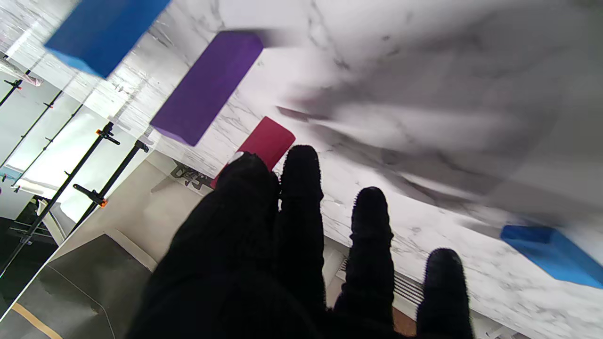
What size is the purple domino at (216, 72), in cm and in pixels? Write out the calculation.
True size ≈ 4.4 cm
Edge pixels: (170, 137), (245, 32)
Size in pixels = sqrt((245 - 170)^2 + (137 - 32)^2) = 129 px
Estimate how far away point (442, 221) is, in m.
0.154
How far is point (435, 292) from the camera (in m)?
0.126
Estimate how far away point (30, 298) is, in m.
0.815
